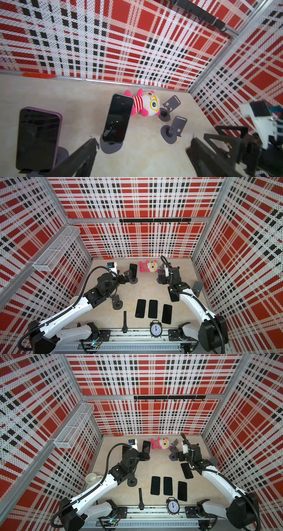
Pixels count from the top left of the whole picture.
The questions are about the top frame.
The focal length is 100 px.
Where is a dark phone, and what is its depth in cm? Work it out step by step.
Location: (118, 118)
Endpoints: (111, 144), (124, 95)
Size in pixels = √((124 − 111)² + (144 − 95)²) = 51 px
Real size ≈ 15.5 cm
Depth = focal length × real size / size in pixels = 100 × 15.5 / 51 = 30.4 cm
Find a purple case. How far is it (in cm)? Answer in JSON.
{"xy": [38, 138], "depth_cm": 20.9}
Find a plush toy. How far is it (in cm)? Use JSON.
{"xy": [145, 104], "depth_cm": 47.4}
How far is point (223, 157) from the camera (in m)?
0.23
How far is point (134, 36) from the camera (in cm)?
49.0
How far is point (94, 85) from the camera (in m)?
0.53
